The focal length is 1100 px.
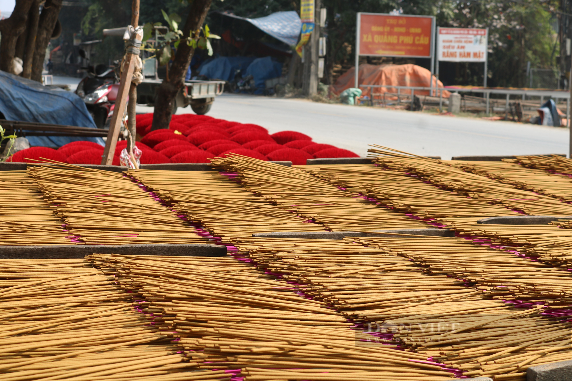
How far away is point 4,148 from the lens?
31.7 ft

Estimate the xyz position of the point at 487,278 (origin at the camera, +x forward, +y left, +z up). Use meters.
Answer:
(3.00, -0.55, -0.24)

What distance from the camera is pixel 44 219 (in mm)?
3936

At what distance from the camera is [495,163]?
661cm

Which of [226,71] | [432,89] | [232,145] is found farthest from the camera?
[226,71]

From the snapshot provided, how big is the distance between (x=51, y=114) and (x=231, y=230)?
8.03 metres

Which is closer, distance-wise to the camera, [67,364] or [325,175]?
[67,364]

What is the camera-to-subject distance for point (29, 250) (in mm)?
3289

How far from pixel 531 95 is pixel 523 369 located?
112ft

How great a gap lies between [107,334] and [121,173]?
9.75 feet

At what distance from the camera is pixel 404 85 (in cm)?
3397

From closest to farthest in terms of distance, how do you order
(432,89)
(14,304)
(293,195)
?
(14,304)
(293,195)
(432,89)

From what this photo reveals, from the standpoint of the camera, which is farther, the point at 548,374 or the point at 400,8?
the point at 400,8

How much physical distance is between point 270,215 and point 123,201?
0.59m

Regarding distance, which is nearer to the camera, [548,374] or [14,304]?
[548,374]

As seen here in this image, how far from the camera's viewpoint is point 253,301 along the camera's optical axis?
2.63 meters

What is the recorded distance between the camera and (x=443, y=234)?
4020mm

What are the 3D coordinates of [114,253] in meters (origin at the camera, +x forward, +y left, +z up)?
(3.29, 0.51, -0.19)

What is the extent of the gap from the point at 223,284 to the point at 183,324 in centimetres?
40

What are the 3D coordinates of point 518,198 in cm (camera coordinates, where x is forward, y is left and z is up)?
(500, -105, -4)

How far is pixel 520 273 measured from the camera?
3090 mm

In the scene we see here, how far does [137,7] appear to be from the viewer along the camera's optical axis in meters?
6.03

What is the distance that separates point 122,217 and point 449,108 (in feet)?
79.7
